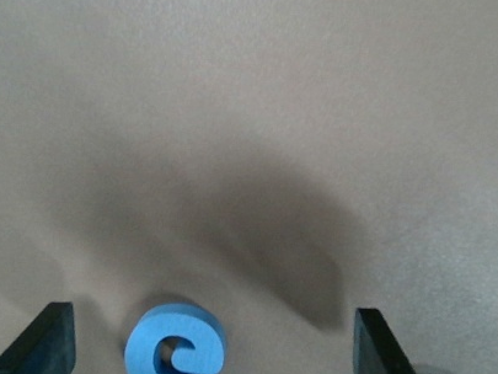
The gripper's vertical error to the small blue letter near (176, 354), expressed in its own frame, is 0.3 centimeters down.
Compared with the jaws, the small blue letter near (176, 354) is off to the left.
